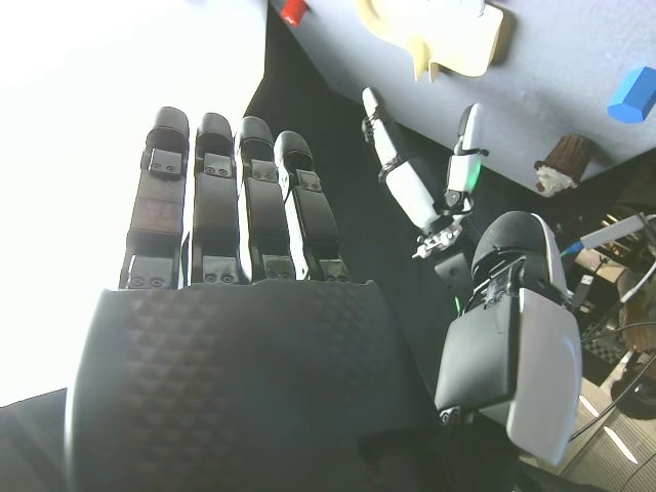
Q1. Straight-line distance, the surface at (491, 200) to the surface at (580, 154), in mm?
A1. 345 millimeters.

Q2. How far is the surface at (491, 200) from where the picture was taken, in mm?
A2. 747 millimeters.

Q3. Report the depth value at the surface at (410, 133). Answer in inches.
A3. 31.6 inches.

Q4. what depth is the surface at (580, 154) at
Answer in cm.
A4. 40.6 centimeters.

